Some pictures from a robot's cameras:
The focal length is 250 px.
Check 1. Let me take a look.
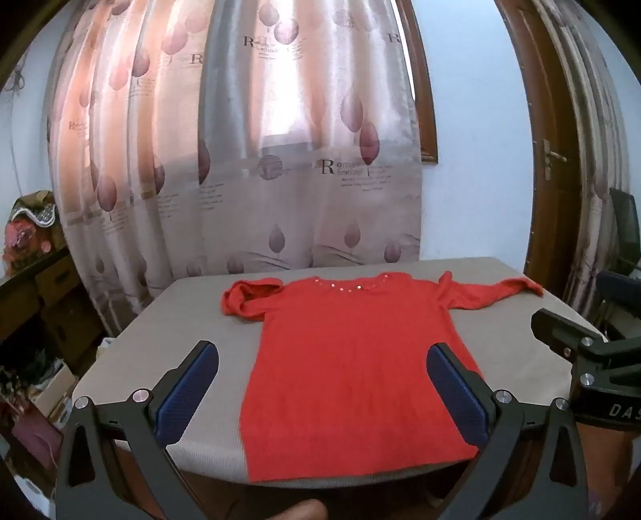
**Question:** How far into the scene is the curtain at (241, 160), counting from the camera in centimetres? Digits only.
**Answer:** 65.3

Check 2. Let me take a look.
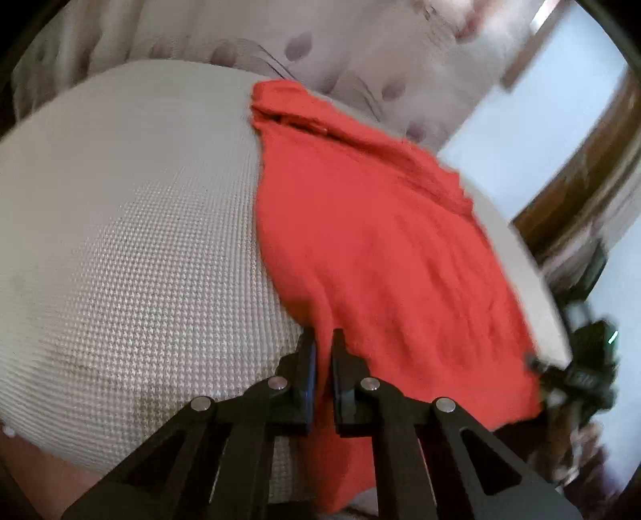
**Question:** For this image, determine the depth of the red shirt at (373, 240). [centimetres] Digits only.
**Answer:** 19.1

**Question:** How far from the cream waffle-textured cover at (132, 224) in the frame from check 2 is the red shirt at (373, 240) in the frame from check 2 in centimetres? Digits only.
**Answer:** 17.4

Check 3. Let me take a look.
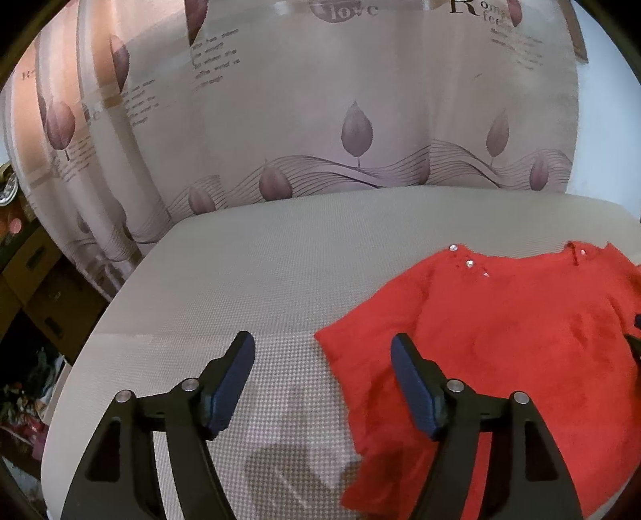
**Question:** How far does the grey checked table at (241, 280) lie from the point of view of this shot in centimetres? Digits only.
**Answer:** 26.6

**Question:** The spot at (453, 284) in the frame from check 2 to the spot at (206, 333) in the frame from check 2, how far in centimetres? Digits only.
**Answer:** 20.1

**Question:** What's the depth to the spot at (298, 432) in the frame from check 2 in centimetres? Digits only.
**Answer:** 6.6

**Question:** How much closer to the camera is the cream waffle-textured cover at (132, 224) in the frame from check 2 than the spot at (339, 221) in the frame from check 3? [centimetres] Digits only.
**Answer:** 20.7

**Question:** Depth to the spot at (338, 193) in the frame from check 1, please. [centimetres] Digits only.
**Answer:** 68.0

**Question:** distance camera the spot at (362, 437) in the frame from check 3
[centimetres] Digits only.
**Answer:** 12.5

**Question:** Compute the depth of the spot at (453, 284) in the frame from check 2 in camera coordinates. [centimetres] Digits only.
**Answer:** 20.3

